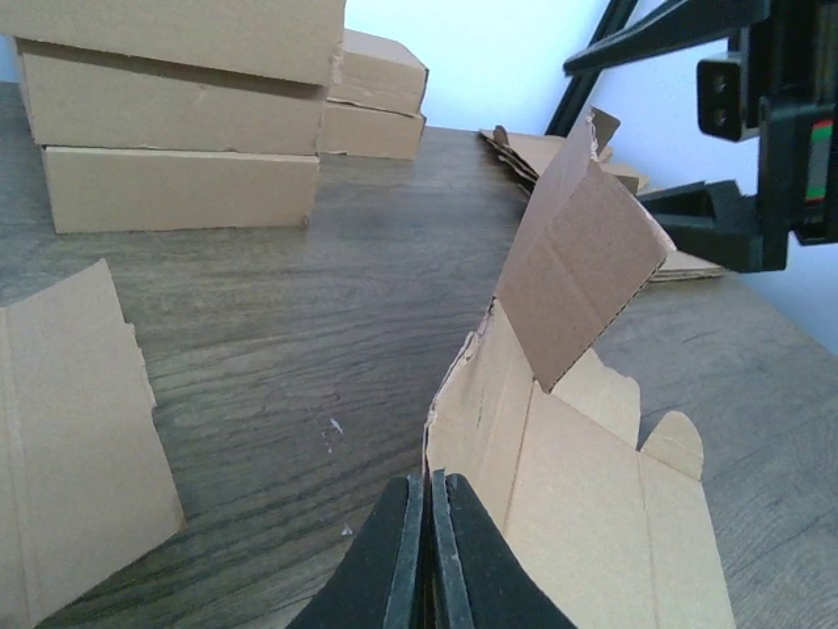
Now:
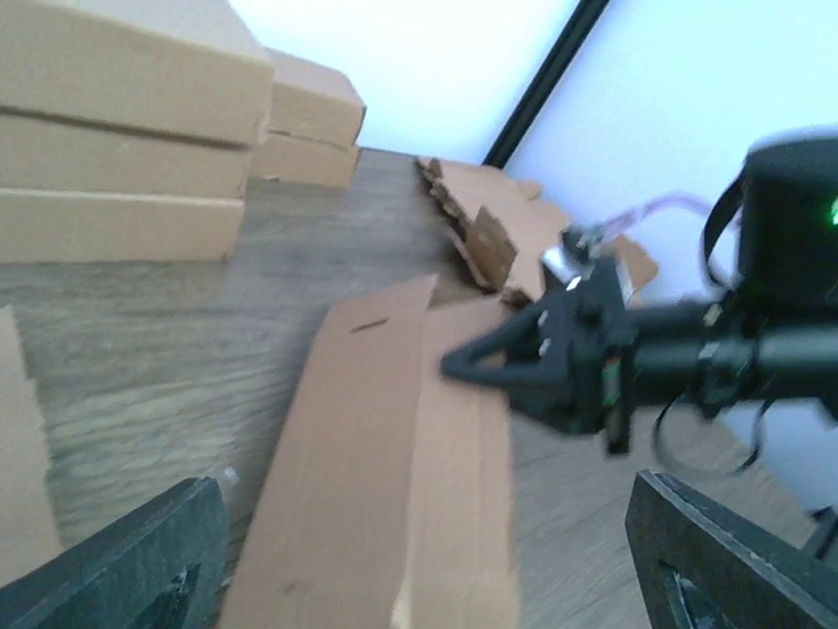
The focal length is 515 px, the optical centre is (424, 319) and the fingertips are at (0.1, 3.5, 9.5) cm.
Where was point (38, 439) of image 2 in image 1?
[141, 380]
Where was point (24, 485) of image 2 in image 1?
[131, 425]
